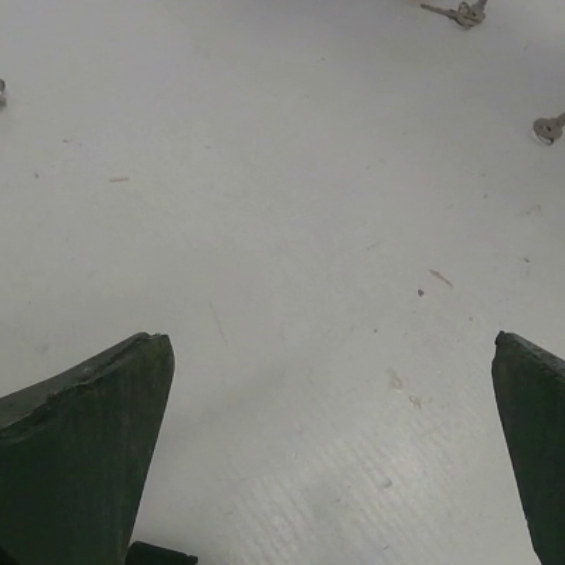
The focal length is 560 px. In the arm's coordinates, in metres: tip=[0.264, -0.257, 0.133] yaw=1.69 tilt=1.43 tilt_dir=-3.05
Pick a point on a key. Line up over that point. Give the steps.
Key: at (548, 129)
Going straight down, the gripper lands at: (278, 452)
Gap right in the picture ≈ 0.172 m
Gap up in the picture ≈ 0.225 m
Picture right, in the arm's axes = (cos(yaw), sin(yaw)) = (cos(1.69), sin(1.69)) = (-0.119, 0.993)
Picture up, in the arm's axes = (-sin(yaw), cos(yaw)) = (-0.993, -0.119)
Move = gap right * picture right + gap up * picture up = 0.172 * (-0.119, 0.993) + 0.225 * (-0.993, -0.119) = (-0.244, 0.144) m
Goal = tip + move = (0.264, -0.257) + (-0.244, 0.144) = (0.020, -0.113) m
Distance to move = sqrt((-0.244)^2 + 0.144^2) = 0.283 m
Lined up to begin with (within 0.02 m)? 0.283 >= 0.02, so no
